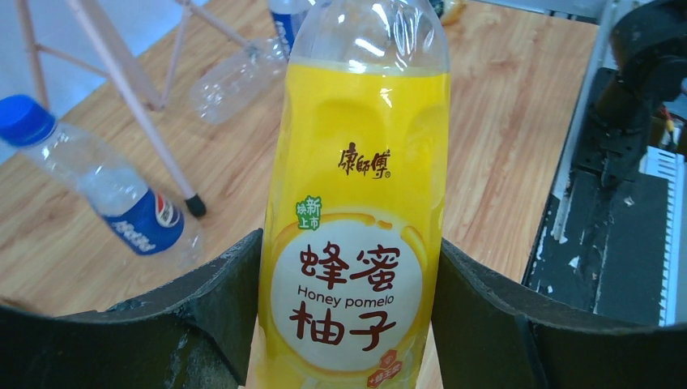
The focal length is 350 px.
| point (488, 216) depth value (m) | 0.41 |
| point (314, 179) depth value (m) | 0.09 |
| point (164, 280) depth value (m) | 0.39 |
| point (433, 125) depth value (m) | 0.09 |
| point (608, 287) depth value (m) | 0.35 |
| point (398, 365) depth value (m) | 0.11 |
